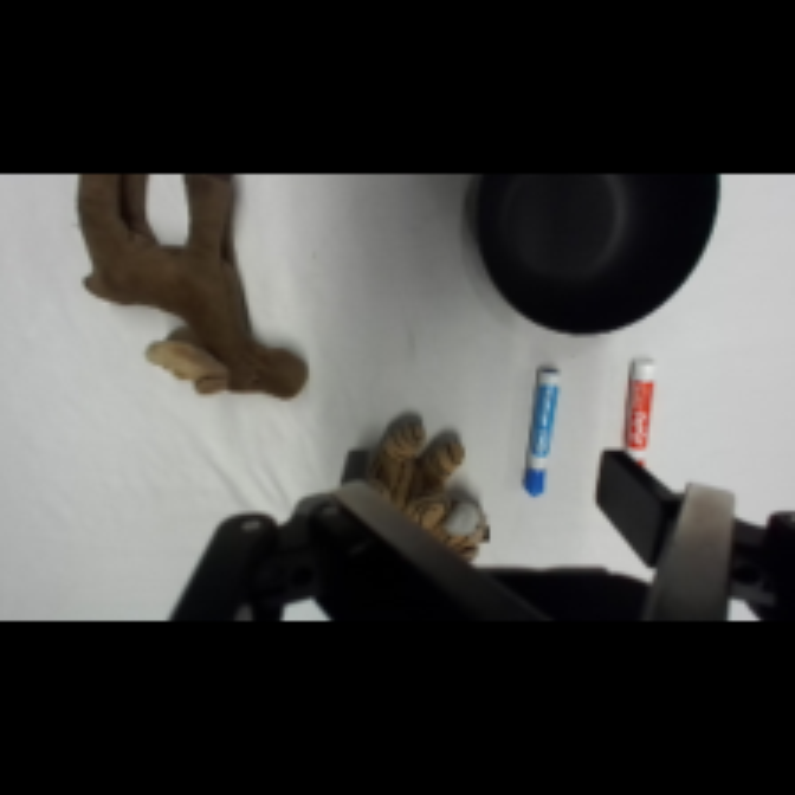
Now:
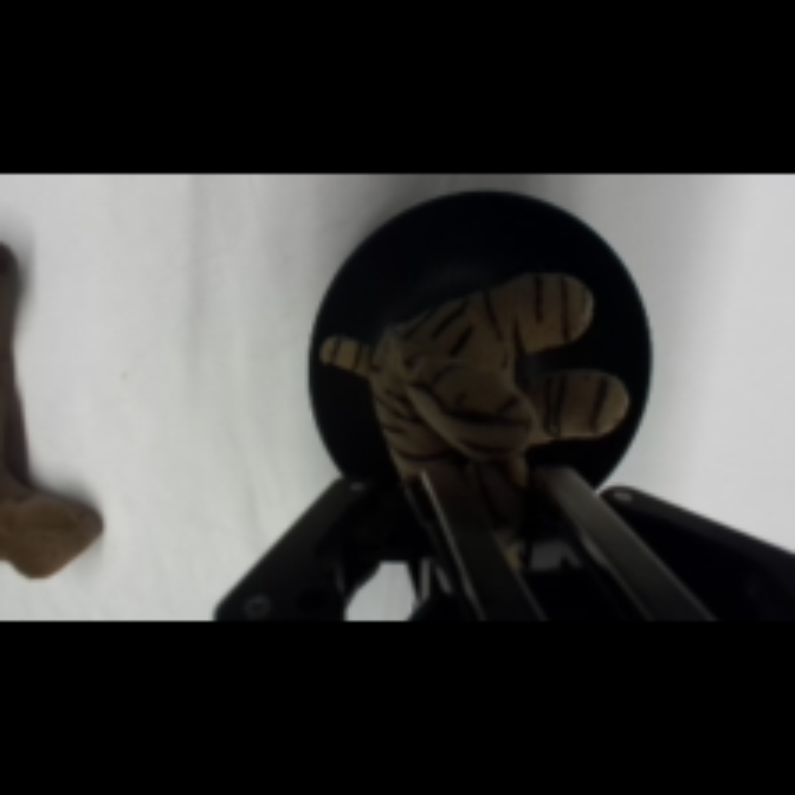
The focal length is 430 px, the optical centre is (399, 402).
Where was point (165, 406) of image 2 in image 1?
[344, 276]
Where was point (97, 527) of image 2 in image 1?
[306, 368]
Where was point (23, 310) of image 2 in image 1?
[238, 213]
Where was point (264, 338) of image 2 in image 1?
[412, 215]
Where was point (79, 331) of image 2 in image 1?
[279, 225]
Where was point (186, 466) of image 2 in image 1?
[362, 320]
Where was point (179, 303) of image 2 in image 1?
[348, 194]
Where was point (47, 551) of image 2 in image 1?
[290, 379]
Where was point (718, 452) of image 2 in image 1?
[753, 269]
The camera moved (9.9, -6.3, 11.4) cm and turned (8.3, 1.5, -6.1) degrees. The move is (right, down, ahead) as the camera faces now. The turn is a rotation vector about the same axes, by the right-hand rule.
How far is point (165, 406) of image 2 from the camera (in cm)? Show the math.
Match in image 1: (344, 276)
Lens distortion: small
Without the rotation = (344, 276) rotated by (-8.3, -1.5, 6.1) degrees = (345, 335)
Shift in x = 345 - 165 = 180 px
Pixels from centre = 345 - 399 = -54 px
Depth = (focal length × move right - pixels from centre × move ahead) / shift = (430 × 9.9 - (-54) × 11.4) / 180 = (4257 - (-615.6)) / 180 = 4872.6 / 180 = 27.1 cm
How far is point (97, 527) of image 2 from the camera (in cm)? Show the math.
Match in image 1: (306, 368)
Lens distortion: small
Without the rotation = (306, 368) rotated by (-8.3, -1.5, 6.1) degrees = (295, 420)
Shift in x = 295 - 97 = 198 px
Pixels from centre = 295 - 399 = -104 px
Depth = (focal length × move right - pixels from centre × move ahead) / shift = (430 × 9.9 - (-104) × 11.4) / 198 = (4257 - (-1185.6)) / 198 = 5442.6 / 198 = 27.5 cm
